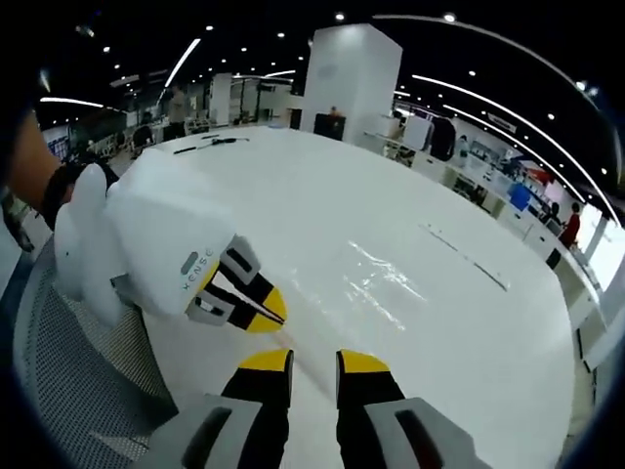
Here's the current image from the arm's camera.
Input: is pixel (454, 361) more distant from the lens than the bag @ (381, 283)
Output: no
Input: distance the bag @ (381, 283) and the white pillar @ (352, 83)
(Unit: mm)
Output: around 2704 mm
Input: how far away is pixel (352, 268) from the camera in this shot
(Unit: mm)
Output: around 318 mm
Input: Does pixel (163, 357) appear closer to the camera than the white pillar @ (352, 83) in this picture?
Output: yes
Input: How far does the camera sit from pixel (468, 193) in mm?
Output: around 3513 mm
